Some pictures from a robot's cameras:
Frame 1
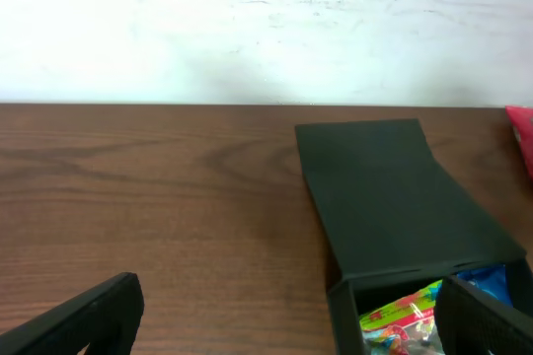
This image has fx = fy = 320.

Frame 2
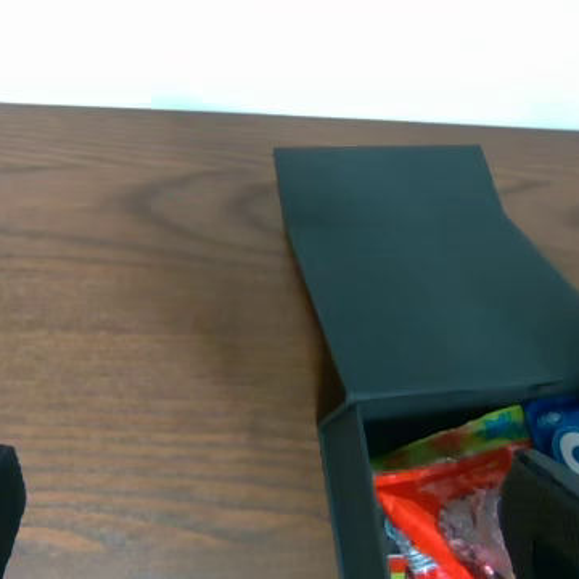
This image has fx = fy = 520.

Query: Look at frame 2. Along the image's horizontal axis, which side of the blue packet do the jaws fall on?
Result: Left.
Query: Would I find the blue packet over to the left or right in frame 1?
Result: Right.
